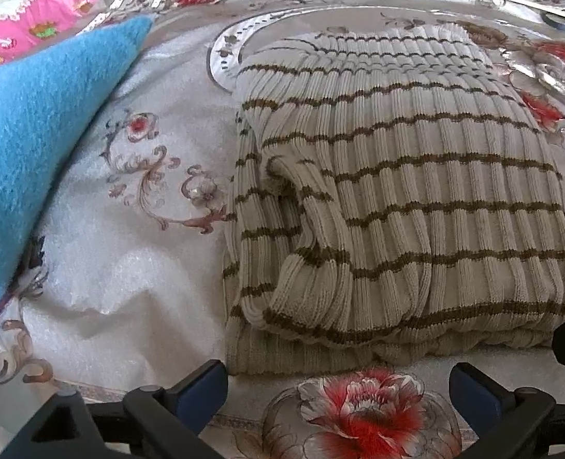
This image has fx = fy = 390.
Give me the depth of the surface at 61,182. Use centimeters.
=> 26.3 centimeters.
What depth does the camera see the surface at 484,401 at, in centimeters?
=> 9.1 centimeters.
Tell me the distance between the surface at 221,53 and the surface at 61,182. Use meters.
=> 0.189 meters.
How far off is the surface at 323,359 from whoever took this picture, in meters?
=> 0.149 meters.
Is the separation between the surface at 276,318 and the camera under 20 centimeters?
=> Yes.
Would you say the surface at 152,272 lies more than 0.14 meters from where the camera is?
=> Yes.
